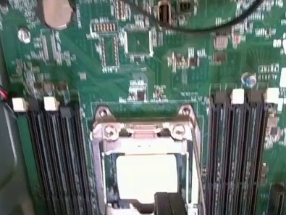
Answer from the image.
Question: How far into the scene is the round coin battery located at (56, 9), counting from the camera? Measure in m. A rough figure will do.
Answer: 0.17 m.

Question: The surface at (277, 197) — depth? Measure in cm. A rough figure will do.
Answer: 20 cm.

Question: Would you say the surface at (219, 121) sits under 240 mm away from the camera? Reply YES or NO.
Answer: YES.

